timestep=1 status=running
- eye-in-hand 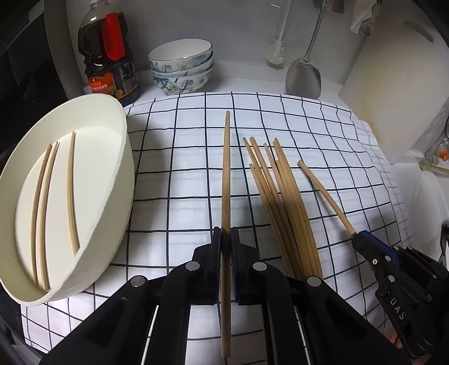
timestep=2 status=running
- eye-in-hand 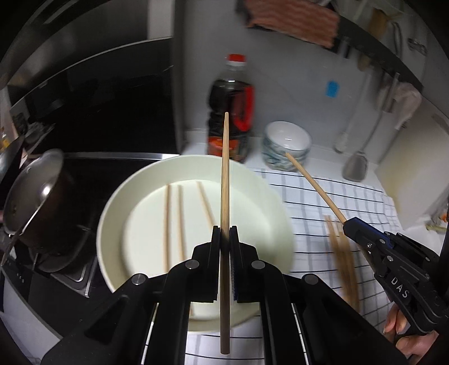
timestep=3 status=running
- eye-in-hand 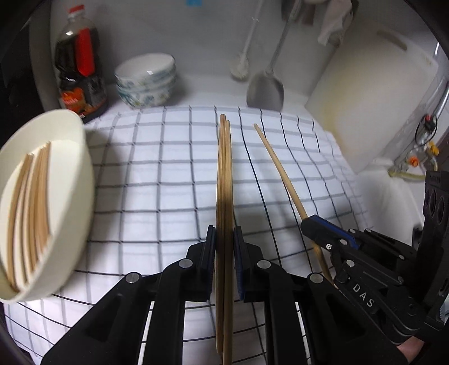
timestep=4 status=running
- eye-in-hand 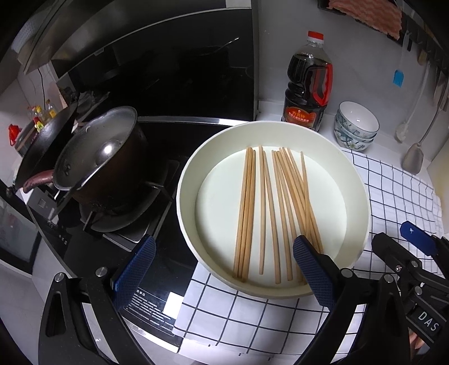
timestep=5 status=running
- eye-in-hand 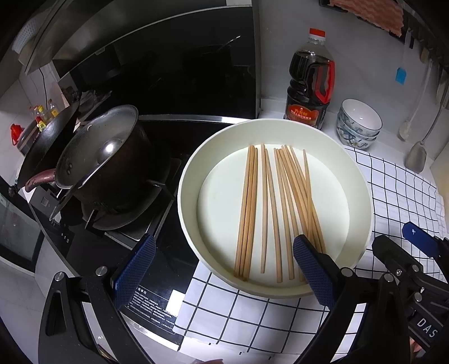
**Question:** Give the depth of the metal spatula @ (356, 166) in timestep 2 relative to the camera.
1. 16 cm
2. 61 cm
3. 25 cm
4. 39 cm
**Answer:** 4

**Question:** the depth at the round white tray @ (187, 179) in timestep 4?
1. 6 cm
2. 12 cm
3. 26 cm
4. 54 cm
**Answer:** 3

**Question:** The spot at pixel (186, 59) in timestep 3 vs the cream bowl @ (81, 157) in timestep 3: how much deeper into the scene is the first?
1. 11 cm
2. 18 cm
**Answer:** 2

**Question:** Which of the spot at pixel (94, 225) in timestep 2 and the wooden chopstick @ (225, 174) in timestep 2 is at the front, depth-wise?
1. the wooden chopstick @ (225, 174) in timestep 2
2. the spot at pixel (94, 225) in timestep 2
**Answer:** 1

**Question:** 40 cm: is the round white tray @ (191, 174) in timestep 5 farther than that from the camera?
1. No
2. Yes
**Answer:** 1

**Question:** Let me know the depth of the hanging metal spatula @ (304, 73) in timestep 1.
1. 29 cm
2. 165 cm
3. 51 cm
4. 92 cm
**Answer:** 1

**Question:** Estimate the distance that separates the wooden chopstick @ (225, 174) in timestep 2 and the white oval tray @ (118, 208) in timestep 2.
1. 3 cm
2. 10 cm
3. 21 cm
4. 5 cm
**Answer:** 3

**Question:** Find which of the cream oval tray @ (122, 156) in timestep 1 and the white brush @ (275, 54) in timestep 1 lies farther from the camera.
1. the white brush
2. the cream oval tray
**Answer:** 1

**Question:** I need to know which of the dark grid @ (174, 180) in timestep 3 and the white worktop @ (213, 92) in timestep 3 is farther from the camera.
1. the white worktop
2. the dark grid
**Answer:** 1

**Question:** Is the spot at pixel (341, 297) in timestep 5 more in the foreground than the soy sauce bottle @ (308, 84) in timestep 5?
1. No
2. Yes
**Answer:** 2

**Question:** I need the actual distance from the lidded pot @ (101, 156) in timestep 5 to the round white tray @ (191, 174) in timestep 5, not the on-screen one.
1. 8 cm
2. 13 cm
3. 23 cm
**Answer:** 3

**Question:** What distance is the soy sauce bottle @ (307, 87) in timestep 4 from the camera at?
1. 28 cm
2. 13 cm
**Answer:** 1

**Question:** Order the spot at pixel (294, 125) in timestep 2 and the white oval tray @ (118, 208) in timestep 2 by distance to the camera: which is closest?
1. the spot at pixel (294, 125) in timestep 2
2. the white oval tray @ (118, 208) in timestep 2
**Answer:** 2

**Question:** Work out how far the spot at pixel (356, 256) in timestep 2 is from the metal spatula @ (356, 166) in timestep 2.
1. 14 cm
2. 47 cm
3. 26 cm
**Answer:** 3

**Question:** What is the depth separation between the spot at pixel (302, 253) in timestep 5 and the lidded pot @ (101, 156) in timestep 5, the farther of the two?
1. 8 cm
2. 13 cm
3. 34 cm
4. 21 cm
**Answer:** 4

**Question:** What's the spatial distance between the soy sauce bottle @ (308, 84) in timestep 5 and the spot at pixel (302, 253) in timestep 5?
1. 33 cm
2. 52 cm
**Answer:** 1

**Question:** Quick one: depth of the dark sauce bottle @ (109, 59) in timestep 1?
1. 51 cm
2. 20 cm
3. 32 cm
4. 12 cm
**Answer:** 2

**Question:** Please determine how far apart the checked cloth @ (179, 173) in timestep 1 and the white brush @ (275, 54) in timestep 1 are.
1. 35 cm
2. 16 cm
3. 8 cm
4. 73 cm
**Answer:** 1

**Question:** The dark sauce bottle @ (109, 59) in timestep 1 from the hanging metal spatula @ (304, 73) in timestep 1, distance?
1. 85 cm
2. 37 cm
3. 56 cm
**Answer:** 2

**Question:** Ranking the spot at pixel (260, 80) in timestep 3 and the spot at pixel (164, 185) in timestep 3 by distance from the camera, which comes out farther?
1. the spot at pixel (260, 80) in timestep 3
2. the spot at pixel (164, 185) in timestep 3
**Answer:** 1

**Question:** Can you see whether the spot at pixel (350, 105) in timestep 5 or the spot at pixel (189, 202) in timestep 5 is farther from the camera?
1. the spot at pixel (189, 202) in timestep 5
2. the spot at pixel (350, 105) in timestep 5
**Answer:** 2

